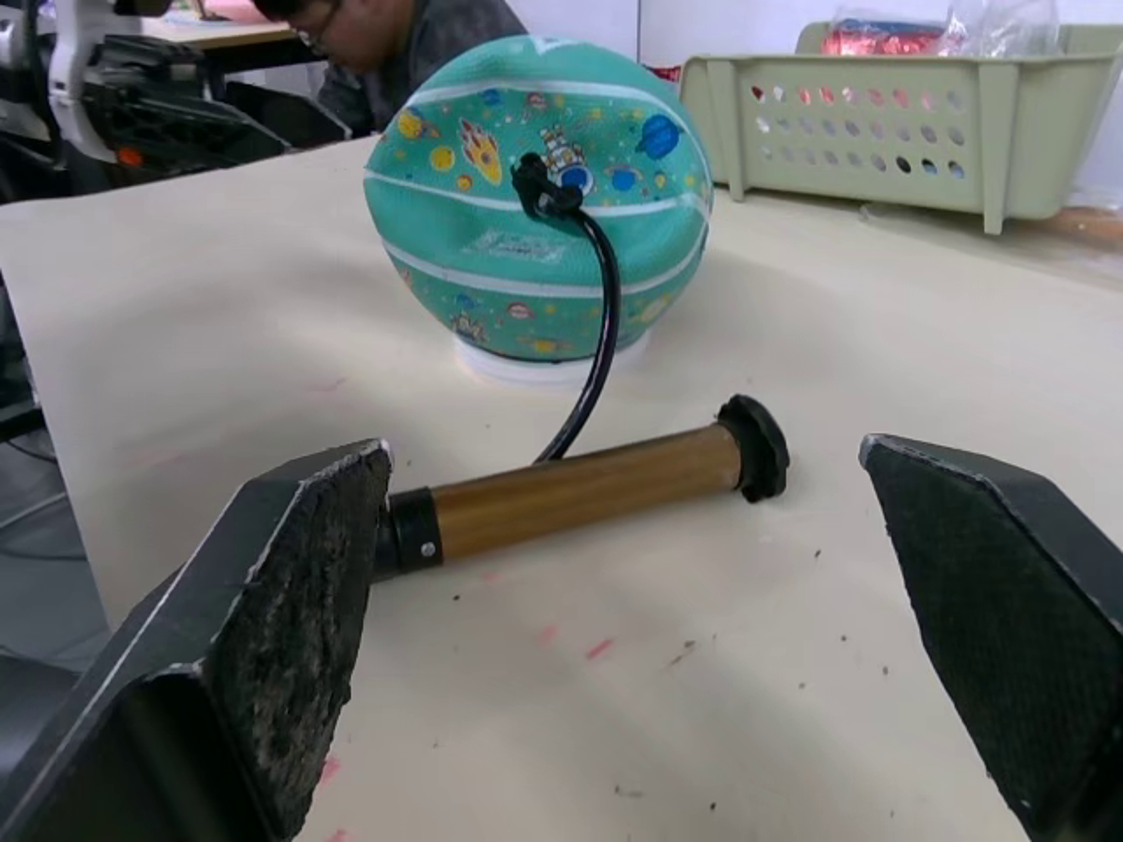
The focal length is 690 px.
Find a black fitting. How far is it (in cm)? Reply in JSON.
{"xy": [762, 442], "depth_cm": 28.5}
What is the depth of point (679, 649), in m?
0.23
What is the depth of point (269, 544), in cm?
6.6
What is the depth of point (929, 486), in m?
0.09
